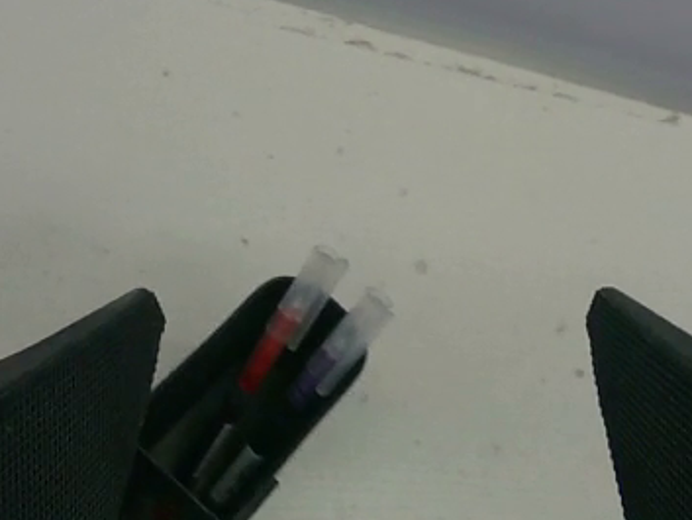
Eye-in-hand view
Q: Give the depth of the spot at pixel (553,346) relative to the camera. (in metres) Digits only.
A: 0.431
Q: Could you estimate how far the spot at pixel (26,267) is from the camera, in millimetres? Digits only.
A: 374
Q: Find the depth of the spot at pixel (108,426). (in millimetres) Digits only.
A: 132
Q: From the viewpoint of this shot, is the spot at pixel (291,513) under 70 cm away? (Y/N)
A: Y
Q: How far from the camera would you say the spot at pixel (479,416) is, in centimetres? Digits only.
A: 40.3
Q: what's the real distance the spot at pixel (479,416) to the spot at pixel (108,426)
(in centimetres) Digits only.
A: 29.7
